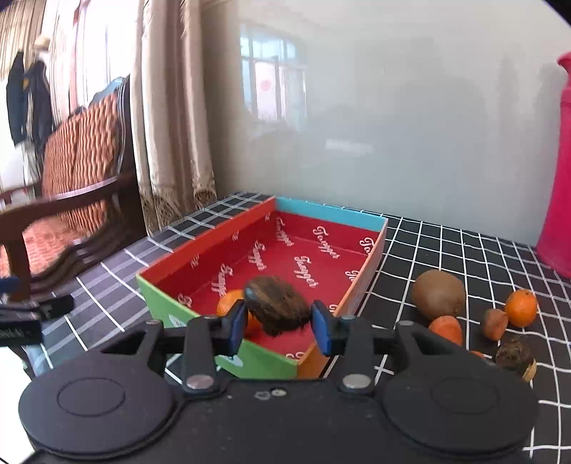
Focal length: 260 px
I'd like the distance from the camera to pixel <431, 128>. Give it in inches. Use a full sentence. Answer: Along the camera's viewing axis, pixel <431, 128> is 15.5 inches out.
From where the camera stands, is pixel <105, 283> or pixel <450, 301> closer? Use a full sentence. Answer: Of pixel <105, 283> and pixel <450, 301>, the one in front from the camera's view is pixel <450, 301>.
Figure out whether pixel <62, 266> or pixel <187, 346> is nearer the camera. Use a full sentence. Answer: Of pixel <187, 346> and pixel <62, 266>, nearest the camera position is pixel <187, 346>.
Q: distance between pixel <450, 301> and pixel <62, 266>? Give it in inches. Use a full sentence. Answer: The straight-line distance between pixel <450, 301> and pixel <62, 266> is 33.0 inches.
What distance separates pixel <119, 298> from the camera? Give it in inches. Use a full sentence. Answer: Pixel <119, 298> appears at a camera distance of 10.6 inches.
